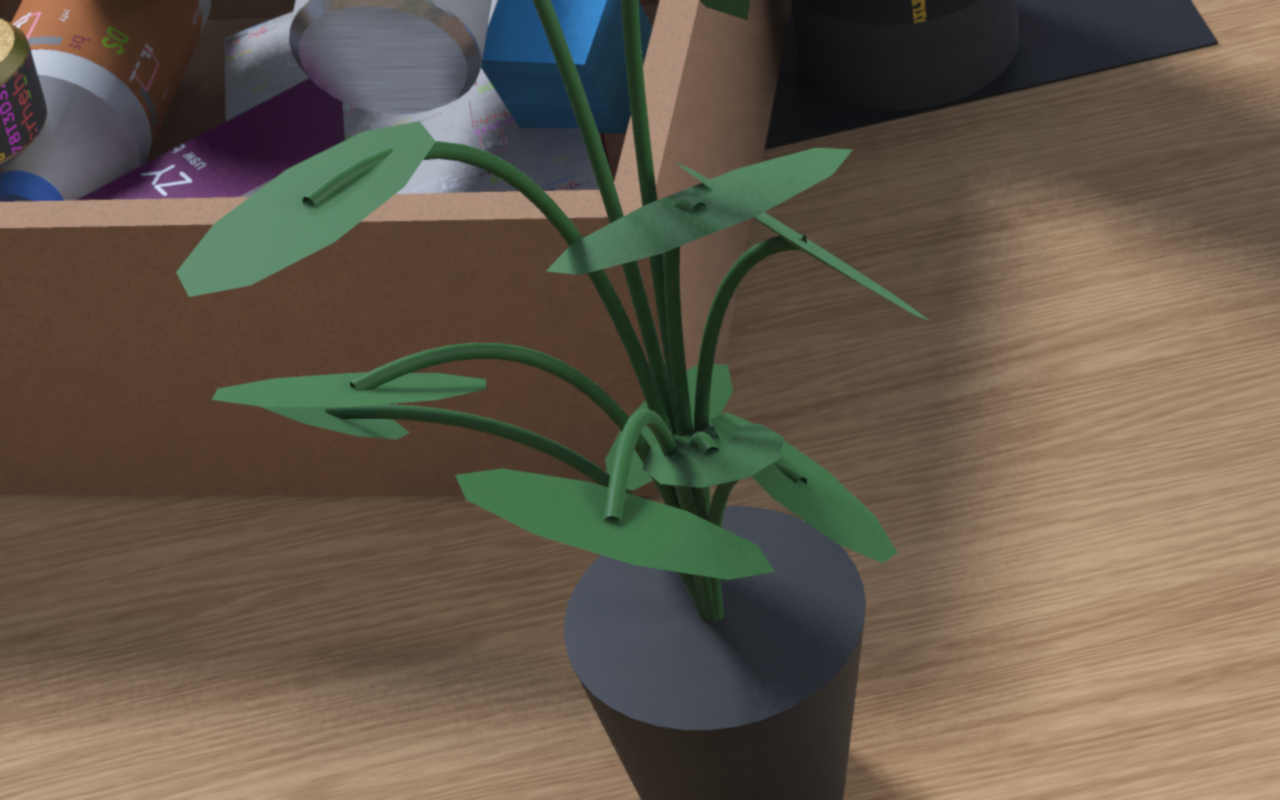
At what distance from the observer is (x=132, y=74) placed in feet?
3.305

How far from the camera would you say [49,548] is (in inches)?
36.05

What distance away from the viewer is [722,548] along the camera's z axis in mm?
579

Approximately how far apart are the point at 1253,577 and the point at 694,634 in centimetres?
19.7

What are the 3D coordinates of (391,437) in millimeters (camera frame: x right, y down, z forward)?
(-66, 10, 705)

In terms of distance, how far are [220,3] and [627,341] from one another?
0.531 m

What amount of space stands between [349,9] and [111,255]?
0.378 feet

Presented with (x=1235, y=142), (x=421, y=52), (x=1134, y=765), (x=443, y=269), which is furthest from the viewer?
(x=1235, y=142)

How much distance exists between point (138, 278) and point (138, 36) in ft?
0.634

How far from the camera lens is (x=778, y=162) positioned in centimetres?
62.0

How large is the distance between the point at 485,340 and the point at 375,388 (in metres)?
0.229

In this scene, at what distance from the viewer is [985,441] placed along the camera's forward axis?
889 millimetres

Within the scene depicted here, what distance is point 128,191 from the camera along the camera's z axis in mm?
989

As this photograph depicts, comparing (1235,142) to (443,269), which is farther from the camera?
(1235,142)

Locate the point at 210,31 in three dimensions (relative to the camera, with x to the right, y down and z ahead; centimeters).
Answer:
(-18.4, -15.8, 113.6)

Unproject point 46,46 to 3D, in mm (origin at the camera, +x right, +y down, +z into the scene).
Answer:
(-223, -133, 997)

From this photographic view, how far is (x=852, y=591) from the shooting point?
74.1 cm

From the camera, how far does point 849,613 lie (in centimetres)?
73.5

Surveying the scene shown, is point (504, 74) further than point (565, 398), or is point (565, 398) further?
point (504, 74)

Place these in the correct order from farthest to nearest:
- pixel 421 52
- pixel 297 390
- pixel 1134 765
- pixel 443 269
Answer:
pixel 421 52 > pixel 443 269 > pixel 1134 765 > pixel 297 390

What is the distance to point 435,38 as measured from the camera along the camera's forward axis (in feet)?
2.926

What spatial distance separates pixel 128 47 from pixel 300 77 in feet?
0.220

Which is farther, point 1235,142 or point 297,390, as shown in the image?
point 1235,142
